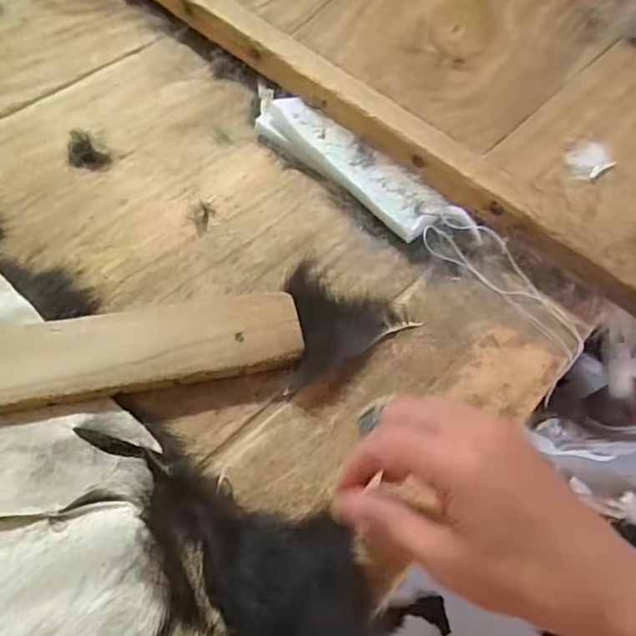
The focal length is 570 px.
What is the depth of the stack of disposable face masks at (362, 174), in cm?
40.9
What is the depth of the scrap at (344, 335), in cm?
34.8
